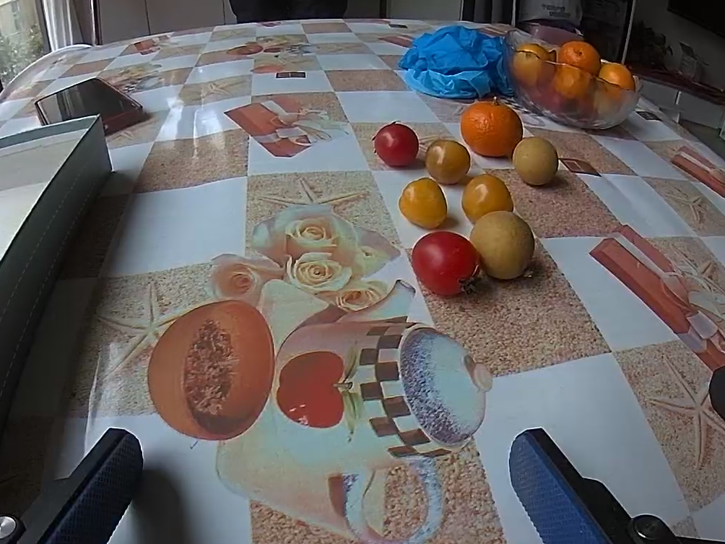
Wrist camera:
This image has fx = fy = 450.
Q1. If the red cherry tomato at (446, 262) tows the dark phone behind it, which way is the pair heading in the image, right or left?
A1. right

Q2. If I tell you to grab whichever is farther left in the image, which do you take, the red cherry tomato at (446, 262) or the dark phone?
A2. the dark phone

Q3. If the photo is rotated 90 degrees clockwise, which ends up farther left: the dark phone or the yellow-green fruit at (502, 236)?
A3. the yellow-green fruit

